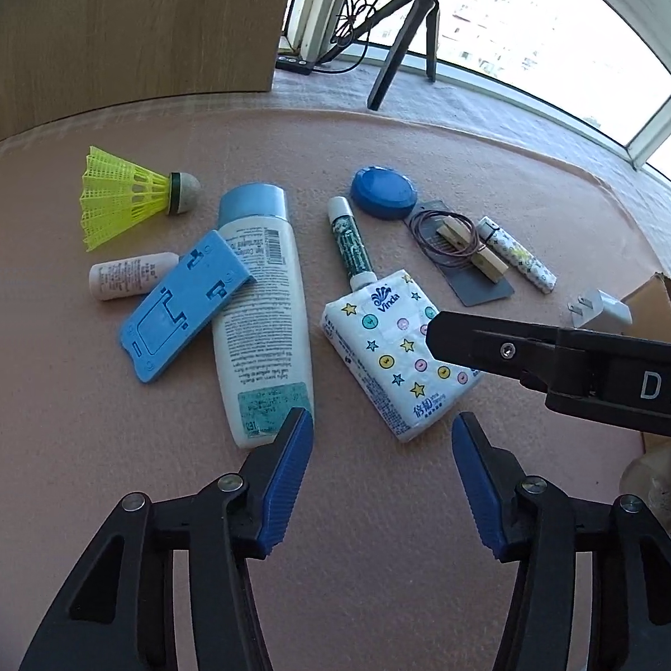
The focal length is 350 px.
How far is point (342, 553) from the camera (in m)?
0.14
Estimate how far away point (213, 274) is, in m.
0.15
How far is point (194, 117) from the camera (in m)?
0.24
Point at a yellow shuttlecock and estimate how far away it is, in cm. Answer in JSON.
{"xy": [118, 194], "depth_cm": 14.0}
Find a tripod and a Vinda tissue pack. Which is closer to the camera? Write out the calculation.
Tripod: pixel (409, 40), depth: about 28.7 cm
Vinda tissue pack: pixel (381, 336), depth: about 16.3 cm
Compare the depths: 16.3 < 28.7
Closer to the camera: Vinda tissue pack
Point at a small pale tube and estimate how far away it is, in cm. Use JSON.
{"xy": [124, 275], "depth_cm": 14.2}
